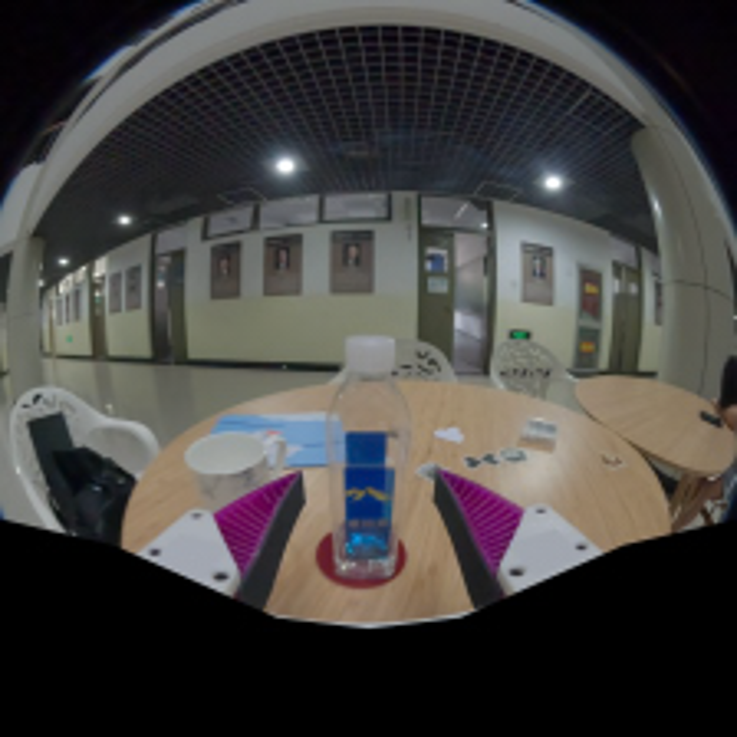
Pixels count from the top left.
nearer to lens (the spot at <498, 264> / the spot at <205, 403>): The spot at <205, 403>
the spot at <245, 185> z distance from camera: 2.79 m
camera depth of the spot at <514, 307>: 3.90 m
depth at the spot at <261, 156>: 2.10 m
